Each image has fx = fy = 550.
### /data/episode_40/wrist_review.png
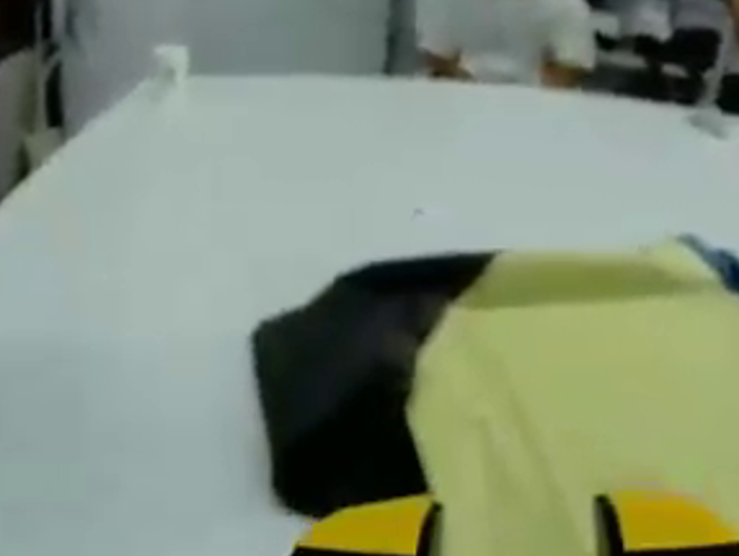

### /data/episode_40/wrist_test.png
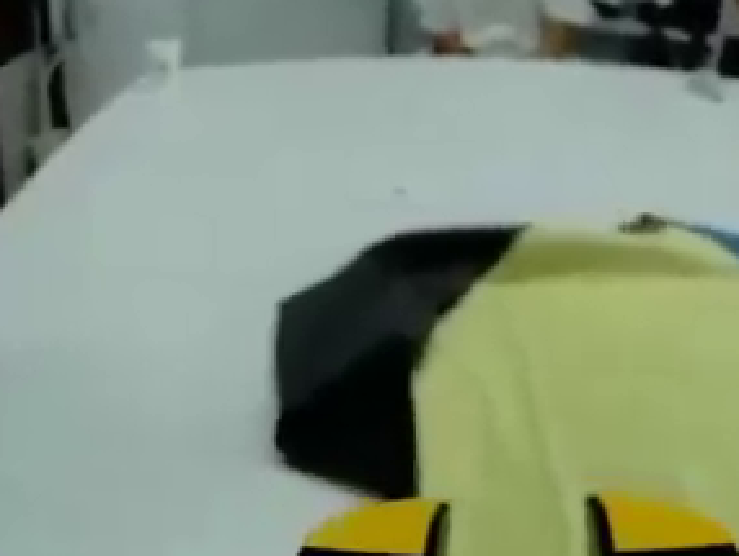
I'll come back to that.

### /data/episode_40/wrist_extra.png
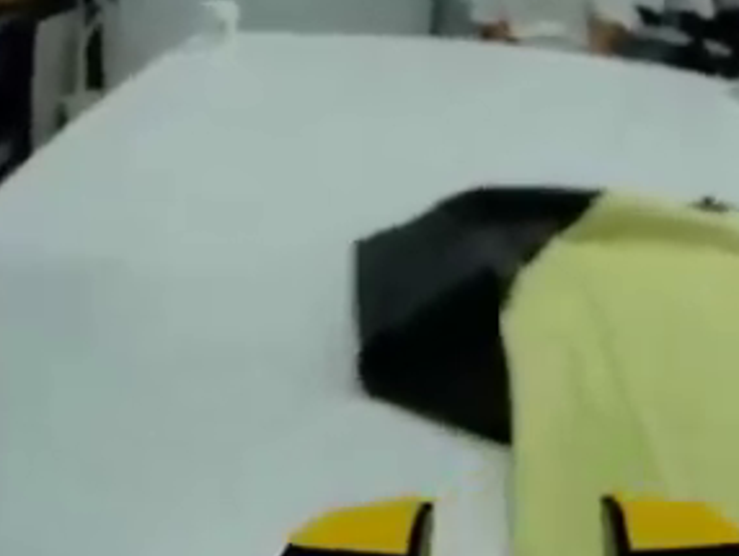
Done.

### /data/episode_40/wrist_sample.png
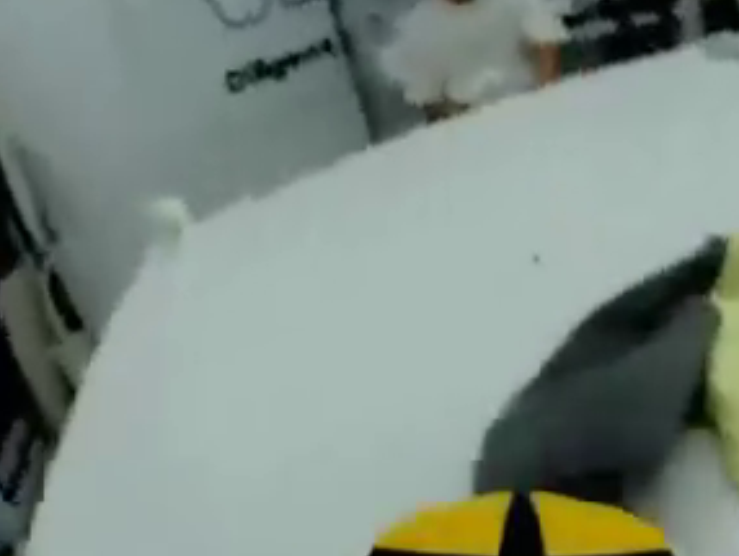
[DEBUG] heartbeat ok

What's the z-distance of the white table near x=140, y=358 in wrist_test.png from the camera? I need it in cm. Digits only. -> 36.7
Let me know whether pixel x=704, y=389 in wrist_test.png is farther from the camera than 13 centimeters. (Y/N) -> Y
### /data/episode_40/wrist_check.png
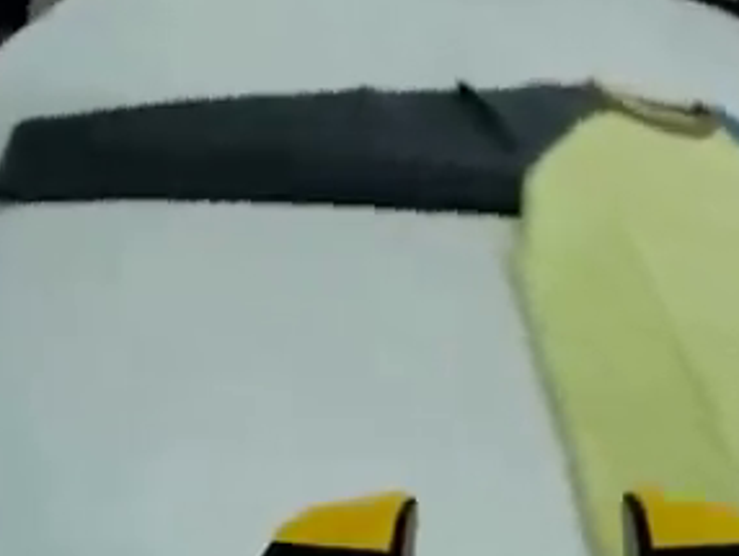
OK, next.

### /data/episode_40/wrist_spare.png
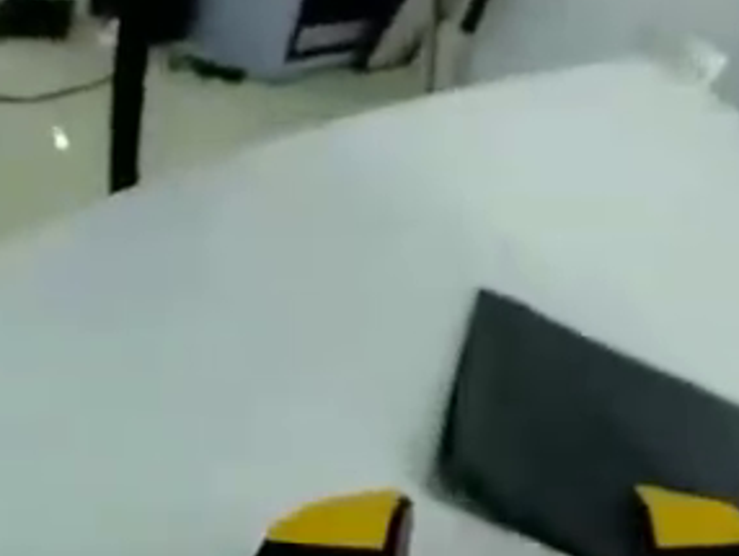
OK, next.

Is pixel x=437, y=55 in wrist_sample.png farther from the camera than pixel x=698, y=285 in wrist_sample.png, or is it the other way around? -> pixel x=437, y=55 in wrist_sample.png
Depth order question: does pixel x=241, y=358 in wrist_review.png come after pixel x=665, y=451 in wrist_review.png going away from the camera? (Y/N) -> Y
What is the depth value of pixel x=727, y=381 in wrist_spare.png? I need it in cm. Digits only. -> 20.8
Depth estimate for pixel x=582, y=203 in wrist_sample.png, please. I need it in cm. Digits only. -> 58.3
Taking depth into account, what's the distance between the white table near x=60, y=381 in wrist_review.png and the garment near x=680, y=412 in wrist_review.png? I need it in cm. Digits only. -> 41.8
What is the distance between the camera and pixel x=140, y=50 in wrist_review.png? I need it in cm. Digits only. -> 227.0
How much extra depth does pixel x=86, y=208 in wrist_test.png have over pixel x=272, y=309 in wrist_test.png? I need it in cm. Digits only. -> 14.8
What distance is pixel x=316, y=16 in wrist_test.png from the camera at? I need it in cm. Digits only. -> 252.3
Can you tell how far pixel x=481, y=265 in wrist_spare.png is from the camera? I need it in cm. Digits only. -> 22.6
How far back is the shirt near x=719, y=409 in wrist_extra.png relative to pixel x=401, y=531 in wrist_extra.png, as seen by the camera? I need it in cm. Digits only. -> 16.7
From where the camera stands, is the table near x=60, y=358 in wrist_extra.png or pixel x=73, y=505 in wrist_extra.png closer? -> pixel x=73, y=505 in wrist_extra.png
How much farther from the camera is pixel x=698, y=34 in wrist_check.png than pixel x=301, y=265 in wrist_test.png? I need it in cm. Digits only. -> 29.1
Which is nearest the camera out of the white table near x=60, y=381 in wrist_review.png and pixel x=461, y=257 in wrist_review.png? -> white table near x=60, y=381 in wrist_review.png
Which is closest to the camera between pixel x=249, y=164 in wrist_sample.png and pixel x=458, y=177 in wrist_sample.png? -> pixel x=458, y=177 in wrist_sample.png
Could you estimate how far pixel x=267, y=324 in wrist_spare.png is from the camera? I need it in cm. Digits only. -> 17.2
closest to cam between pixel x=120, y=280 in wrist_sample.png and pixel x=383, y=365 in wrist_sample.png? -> pixel x=383, y=365 in wrist_sample.png
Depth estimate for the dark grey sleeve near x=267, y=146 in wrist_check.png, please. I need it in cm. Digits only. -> 32.1
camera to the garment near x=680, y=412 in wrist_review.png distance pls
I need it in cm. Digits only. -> 31.2
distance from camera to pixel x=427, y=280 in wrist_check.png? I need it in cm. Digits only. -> 25.5
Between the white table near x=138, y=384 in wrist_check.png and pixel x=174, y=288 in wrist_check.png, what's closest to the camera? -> white table near x=138, y=384 in wrist_check.png
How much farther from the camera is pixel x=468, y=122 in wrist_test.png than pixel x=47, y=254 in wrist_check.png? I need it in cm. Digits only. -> 49.3
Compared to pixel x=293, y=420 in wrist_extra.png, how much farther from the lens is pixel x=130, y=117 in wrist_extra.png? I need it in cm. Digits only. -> 35.3
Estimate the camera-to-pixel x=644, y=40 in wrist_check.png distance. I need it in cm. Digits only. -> 63.1
